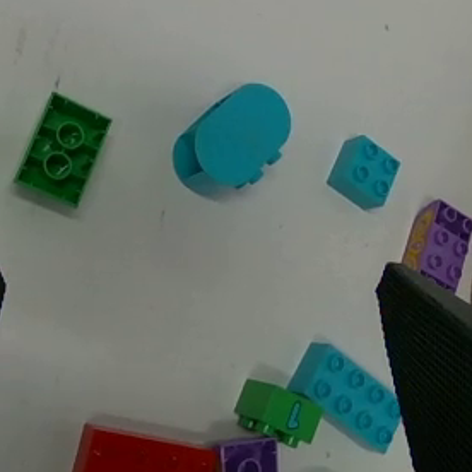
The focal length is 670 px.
Q: Is a gripper opening of 0.064 m wide enough to fit around the green lego at x=57, y=163?
A) Yes
B) No
A: A
Q: Tell me which way the green lego at x=57, y=163 should move sideways to be centred in the frame.
A) right
B) left
A: A
